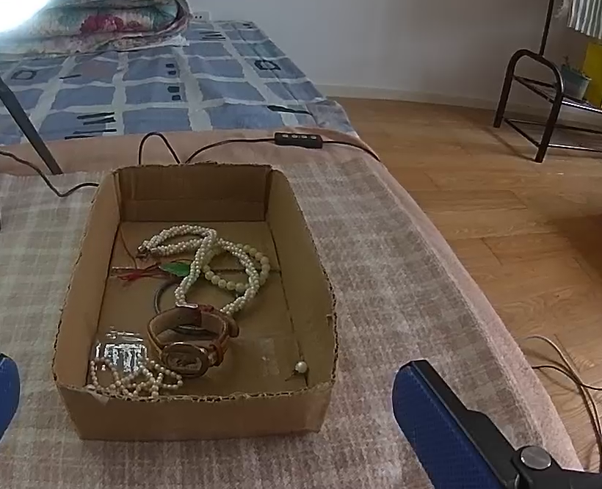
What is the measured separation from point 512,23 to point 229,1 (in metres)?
1.323

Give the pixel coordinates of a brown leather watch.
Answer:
[190, 339]

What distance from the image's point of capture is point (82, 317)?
0.287 m

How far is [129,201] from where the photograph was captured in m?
0.425

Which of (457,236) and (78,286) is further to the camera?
(457,236)

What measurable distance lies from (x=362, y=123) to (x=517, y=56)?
75.7 cm

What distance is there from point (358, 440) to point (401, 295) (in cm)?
15.2

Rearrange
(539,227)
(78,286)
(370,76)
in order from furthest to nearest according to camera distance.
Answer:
(370,76) > (539,227) > (78,286)

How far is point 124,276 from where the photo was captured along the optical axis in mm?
368

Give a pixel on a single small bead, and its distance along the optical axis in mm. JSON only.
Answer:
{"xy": [301, 367], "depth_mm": 313}

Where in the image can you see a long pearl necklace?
(210, 262)

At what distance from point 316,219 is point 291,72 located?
2.072 ft

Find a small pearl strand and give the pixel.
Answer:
(128, 379)

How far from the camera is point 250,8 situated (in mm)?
1507

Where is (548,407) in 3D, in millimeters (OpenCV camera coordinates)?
(220, 137, 329)

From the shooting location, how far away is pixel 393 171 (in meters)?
1.350

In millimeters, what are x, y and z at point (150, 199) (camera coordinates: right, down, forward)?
(-148, -45, 429)

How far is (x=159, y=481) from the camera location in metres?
0.239

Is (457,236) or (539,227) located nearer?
(457,236)

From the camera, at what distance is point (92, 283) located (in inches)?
12.60

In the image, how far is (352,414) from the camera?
30.2 centimetres

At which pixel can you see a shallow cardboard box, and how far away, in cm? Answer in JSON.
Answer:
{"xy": [81, 294], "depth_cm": 29.2}
